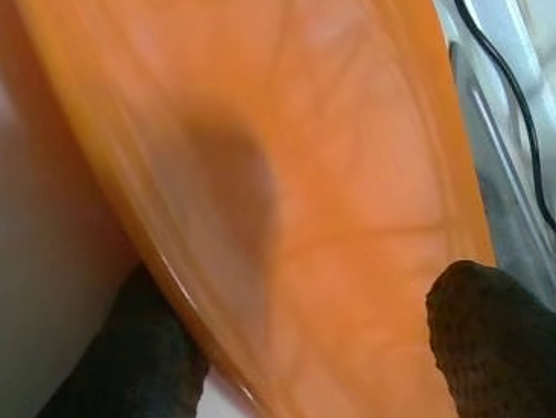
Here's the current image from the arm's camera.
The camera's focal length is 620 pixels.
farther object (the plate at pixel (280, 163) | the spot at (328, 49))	The spot at (328, 49)
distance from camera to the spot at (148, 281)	7.7 cm
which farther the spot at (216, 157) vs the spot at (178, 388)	The spot at (216, 157)
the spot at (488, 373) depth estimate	7.9 cm
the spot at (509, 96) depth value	47.6 cm
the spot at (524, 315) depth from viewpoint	8.0 cm
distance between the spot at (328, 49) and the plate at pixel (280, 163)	7.3 cm
